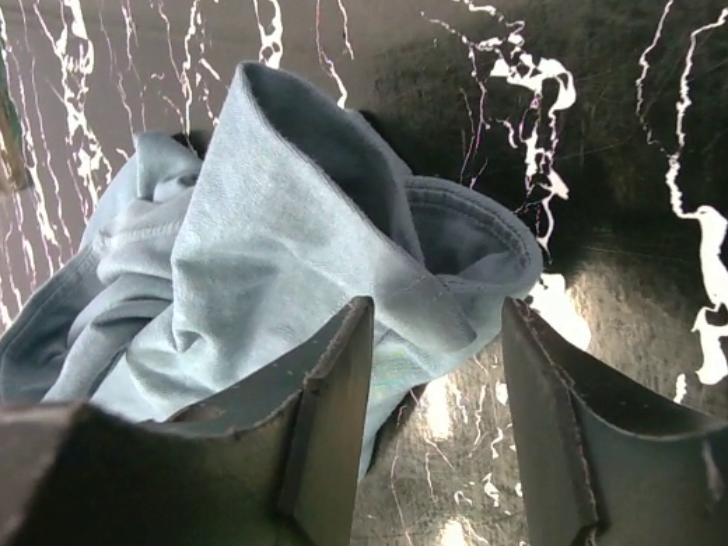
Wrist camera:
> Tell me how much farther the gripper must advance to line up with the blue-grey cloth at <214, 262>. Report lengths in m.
That'd be 0.025m.
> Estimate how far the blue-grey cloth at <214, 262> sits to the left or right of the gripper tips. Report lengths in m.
0.070m left, more or less.
